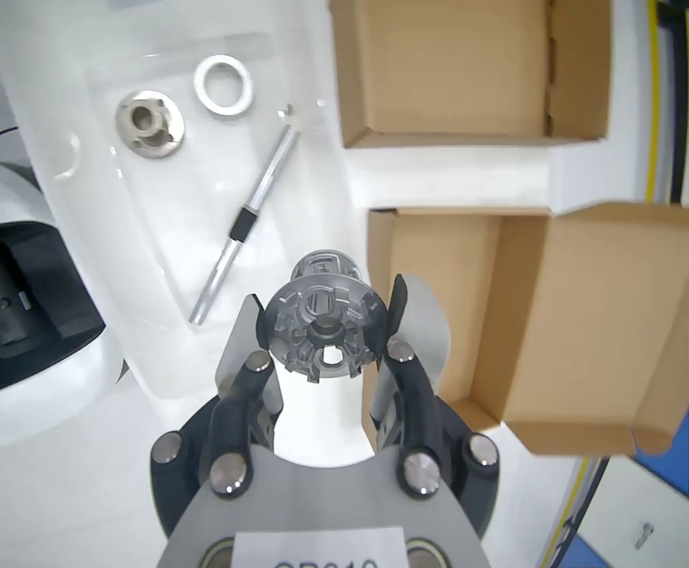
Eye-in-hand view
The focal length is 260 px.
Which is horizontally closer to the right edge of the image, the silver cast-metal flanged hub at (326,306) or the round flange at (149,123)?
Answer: The silver cast-metal flanged hub
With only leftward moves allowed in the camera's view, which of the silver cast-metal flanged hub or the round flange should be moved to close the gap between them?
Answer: The silver cast-metal flanged hub
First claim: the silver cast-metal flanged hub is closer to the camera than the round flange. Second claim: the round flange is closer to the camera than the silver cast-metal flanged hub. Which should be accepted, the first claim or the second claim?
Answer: The first claim
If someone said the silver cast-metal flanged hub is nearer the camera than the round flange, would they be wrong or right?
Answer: Right
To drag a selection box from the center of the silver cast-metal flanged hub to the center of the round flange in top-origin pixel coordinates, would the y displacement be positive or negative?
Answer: Negative
